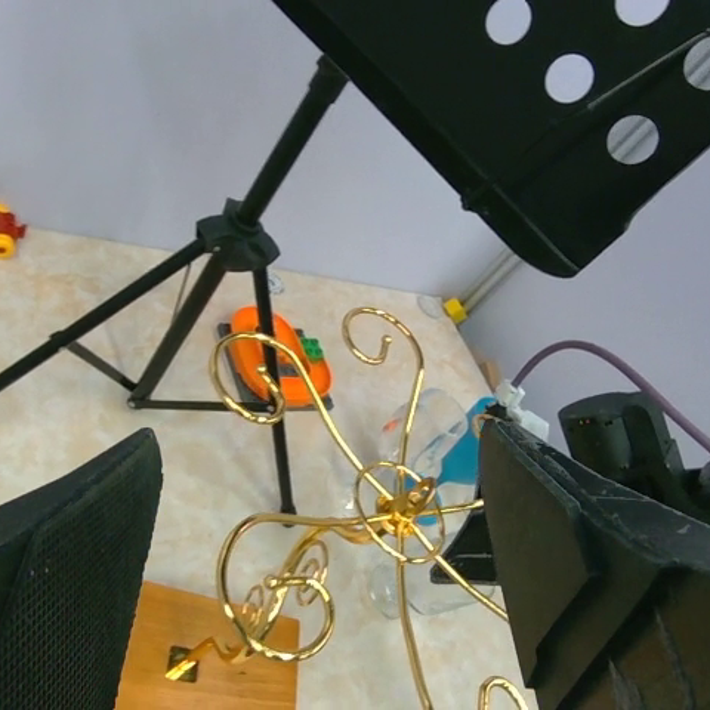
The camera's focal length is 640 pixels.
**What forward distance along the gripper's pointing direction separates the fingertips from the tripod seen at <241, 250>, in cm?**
Close to 28.7 cm.

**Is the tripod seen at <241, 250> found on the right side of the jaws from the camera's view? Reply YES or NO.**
NO

